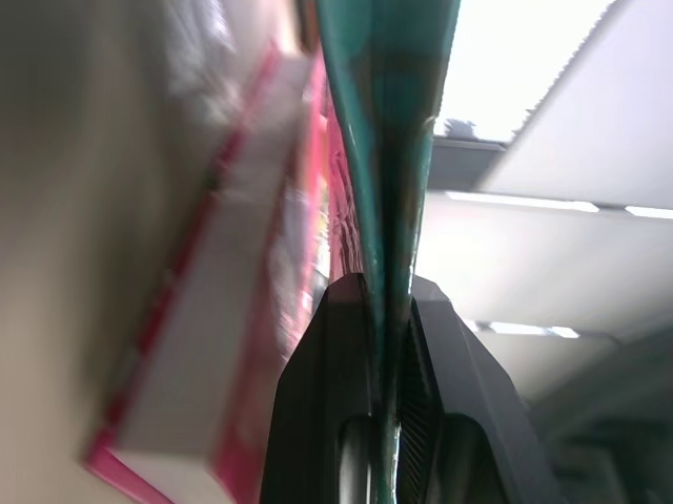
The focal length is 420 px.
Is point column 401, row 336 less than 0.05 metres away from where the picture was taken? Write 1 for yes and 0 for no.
0
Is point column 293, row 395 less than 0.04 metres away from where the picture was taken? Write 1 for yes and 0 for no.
0
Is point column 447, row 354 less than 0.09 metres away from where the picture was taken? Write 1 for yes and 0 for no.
1
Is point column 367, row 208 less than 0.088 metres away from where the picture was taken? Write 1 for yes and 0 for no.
1
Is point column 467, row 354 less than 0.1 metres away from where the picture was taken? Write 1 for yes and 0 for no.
1
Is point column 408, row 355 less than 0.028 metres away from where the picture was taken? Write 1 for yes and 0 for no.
0
